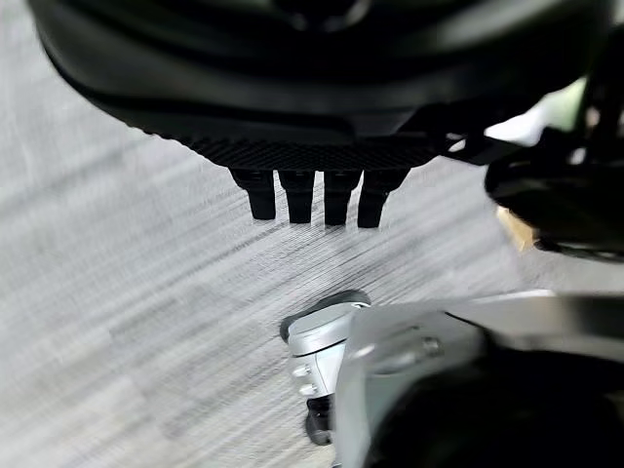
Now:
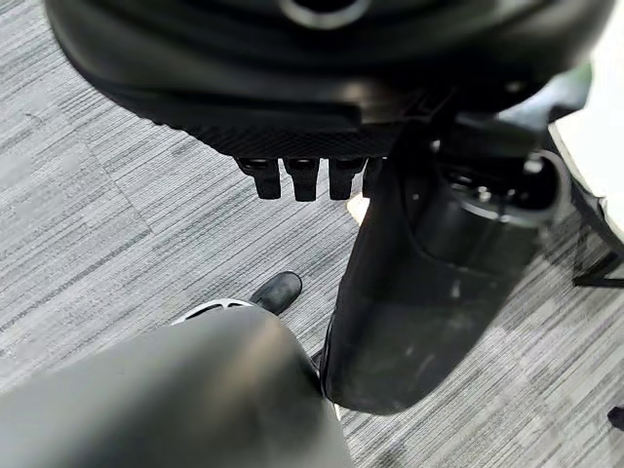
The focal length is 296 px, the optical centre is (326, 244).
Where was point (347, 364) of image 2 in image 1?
on the gripper
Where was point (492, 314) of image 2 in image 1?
on the gripper
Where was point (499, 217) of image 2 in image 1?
moved
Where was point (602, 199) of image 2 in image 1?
out of view
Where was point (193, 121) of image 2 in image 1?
on the gripper
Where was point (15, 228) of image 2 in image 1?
[208, 182]
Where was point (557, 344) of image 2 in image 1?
out of view
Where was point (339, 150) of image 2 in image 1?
on the gripper
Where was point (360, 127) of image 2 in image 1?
on the gripper
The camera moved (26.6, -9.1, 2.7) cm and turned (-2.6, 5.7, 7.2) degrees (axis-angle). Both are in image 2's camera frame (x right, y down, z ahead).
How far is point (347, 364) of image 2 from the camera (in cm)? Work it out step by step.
In image 1: it moves with the camera, so can't triangulate
Depth by eye: about 7.6 cm
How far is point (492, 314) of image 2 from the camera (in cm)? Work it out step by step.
In image 1: it moves with the camera, so can't triangulate
Depth by eye: about 5.7 cm
